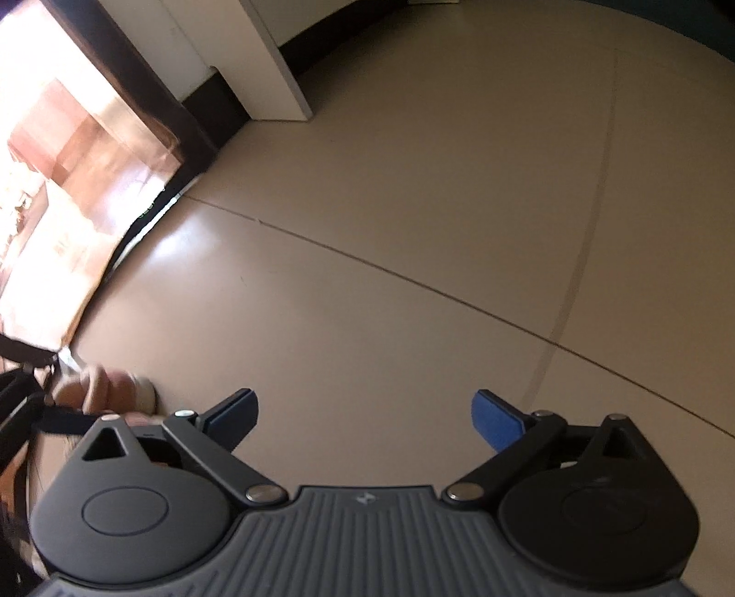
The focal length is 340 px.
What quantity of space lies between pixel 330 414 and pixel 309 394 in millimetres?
23

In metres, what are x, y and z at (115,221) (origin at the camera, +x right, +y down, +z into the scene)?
(-0.463, -0.170, 0.499)

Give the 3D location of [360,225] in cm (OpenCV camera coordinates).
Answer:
(-0.2, -7.5, 28.8)

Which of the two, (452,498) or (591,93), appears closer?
(452,498)

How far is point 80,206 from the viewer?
483mm

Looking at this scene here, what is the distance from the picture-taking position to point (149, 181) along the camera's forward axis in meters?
0.443

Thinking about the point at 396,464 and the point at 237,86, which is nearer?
the point at 396,464

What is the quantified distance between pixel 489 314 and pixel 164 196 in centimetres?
49.1

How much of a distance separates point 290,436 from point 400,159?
0.884ft

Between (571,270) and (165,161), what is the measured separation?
21.24 inches

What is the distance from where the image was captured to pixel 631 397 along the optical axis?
16.2 cm

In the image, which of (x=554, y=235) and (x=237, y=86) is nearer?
(x=554, y=235)

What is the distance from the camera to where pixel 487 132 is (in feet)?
0.966

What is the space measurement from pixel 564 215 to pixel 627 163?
112mm

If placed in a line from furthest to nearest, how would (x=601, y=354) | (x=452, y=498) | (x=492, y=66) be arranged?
(x=492, y=66) > (x=601, y=354) > (x=452, y=498)

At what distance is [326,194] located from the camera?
1.059ft

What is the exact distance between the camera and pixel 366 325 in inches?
9.65

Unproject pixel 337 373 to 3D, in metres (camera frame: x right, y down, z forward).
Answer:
(-0.018, 0.042, 0.236)

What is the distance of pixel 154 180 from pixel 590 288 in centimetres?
58.0

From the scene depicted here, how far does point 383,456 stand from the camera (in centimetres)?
20.1

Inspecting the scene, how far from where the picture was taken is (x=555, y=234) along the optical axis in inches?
8.92

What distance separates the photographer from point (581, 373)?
18.1 centimetres

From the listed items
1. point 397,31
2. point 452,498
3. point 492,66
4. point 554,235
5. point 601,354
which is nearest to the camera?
point 452,498
